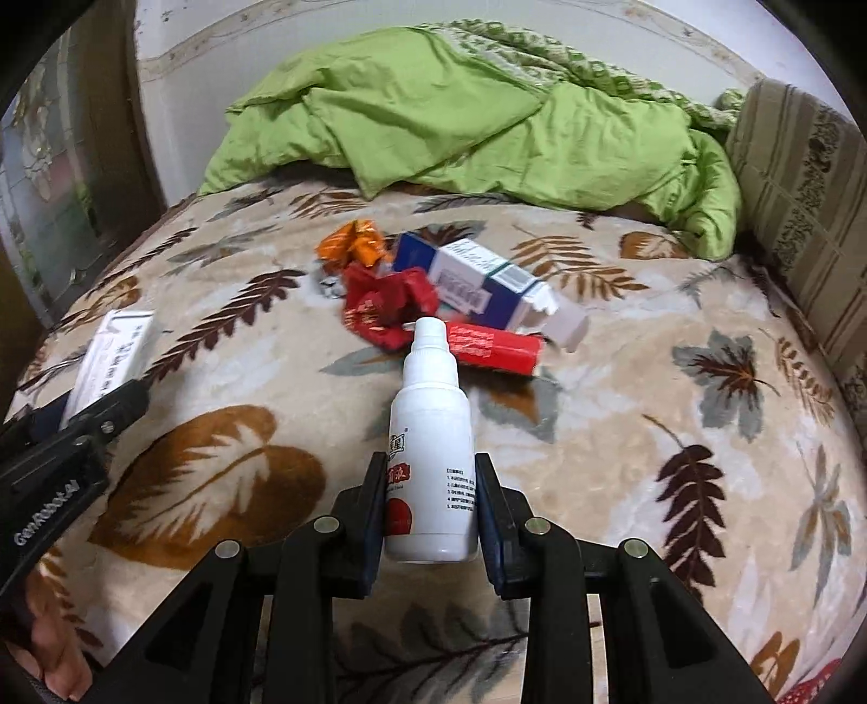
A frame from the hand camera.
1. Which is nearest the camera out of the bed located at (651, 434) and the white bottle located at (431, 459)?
Out of the bed located at (651, 434) and the white bottle located at (431, 459), closest to the camera is the white bottle.
